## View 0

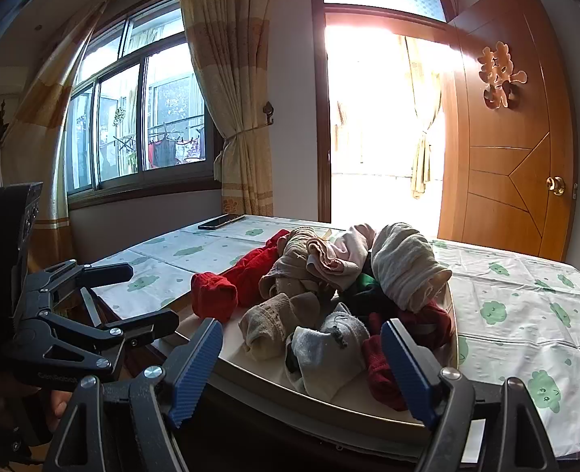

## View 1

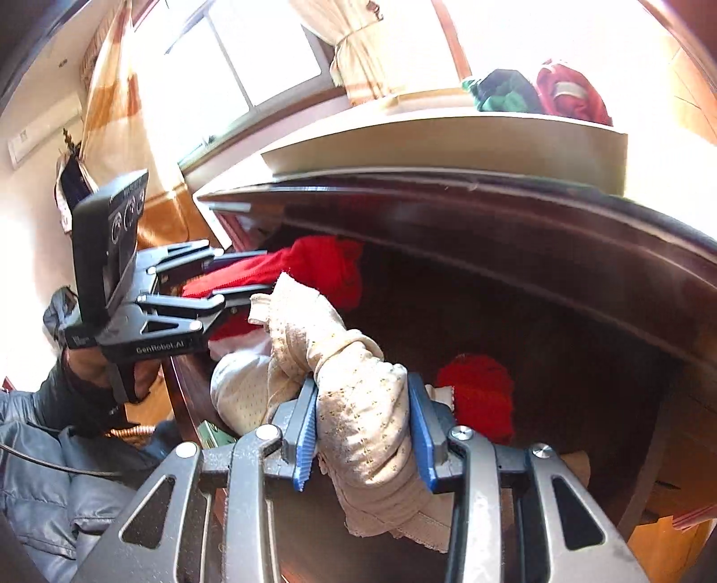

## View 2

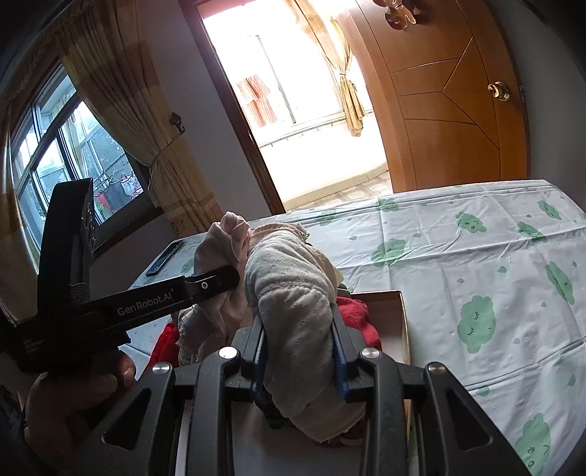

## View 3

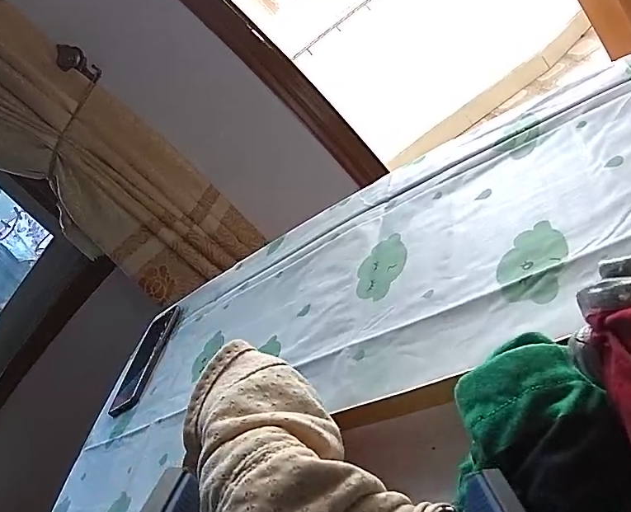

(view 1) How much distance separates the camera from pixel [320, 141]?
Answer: 195 mm
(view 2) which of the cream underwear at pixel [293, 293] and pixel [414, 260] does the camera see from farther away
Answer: pixel [414, 260]
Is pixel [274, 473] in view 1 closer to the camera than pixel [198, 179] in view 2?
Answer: yes
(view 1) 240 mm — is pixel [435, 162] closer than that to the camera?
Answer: yes
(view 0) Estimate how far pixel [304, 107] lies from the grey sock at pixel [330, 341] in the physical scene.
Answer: 1264 mm
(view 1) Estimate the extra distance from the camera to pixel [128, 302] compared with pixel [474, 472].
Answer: 107 mm
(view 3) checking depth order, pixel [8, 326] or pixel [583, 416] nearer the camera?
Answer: pixel [583, 416]
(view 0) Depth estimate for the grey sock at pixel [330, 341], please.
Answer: 168 mm
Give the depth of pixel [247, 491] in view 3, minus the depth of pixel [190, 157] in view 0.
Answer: -1291 mm
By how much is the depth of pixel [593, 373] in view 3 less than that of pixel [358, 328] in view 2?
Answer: 26 mm
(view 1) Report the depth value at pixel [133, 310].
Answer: 176 mm
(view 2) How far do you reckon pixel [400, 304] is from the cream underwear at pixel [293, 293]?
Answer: 158 mm
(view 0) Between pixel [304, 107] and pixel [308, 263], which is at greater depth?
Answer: pixel [304, 107]
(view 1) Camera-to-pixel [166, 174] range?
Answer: 1507 mm
